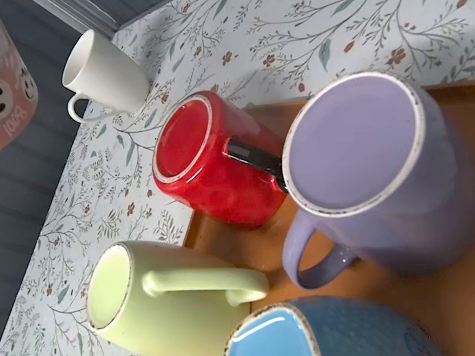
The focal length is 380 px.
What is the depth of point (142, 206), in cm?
47.8
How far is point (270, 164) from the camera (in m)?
0.264
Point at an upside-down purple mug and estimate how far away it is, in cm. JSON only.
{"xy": [379, 170], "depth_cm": 16.9}
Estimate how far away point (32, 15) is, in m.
0.740
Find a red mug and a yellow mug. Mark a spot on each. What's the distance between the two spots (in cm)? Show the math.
Red mug: at (212, 158), depth ≈ 26.7 cm
Yellow mug: at (166, 300), depth ≈ 25.5 cm
Gap across the image ≈ 9.4 cm
Depth gap = 26.7 - 25.5 = 1.2 cm
Total distance = √(gap across the image² + depth gap²) = √(9.4² + 1.2²) = 9.5 cm
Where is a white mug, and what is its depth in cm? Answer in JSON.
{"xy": [100, 79], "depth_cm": 51.2}
